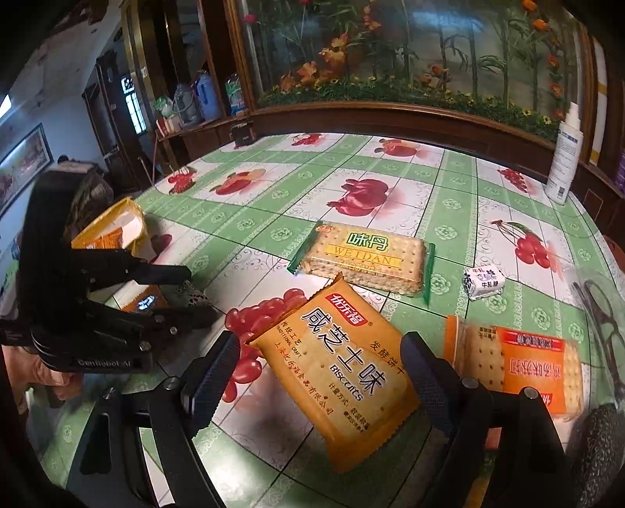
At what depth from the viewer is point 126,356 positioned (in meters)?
0.093

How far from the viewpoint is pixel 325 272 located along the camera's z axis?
182 mm

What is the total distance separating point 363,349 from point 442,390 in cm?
5.9

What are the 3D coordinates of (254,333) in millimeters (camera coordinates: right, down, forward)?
(-45, 45, 158)

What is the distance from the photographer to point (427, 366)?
8.1 centimetres

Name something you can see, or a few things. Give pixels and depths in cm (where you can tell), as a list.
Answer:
- yellow biscuit pack (340,371): 11.6 cm
- green-edged Weidan cracker pack (363,258): 17.0 cm
- orange cracker pack (520,367)
- white spray bottle (565,156)

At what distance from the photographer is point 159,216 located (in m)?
0.323

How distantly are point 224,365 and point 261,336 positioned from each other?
0.046 m

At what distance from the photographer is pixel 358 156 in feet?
1.171

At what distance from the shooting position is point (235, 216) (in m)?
0.272

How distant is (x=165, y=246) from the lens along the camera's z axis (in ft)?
0.840

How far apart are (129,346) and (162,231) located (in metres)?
0.246

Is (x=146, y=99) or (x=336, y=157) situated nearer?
(x=336, y=157)

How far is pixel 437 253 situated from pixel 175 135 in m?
1.944

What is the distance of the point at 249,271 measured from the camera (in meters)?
0.202

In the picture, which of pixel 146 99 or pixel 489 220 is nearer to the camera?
pixel 489 220

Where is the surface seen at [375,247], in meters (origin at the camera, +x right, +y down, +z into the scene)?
(0.042, -0.016, 0.177)

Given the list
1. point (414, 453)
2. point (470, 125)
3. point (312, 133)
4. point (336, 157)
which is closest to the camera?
point (414, 453)
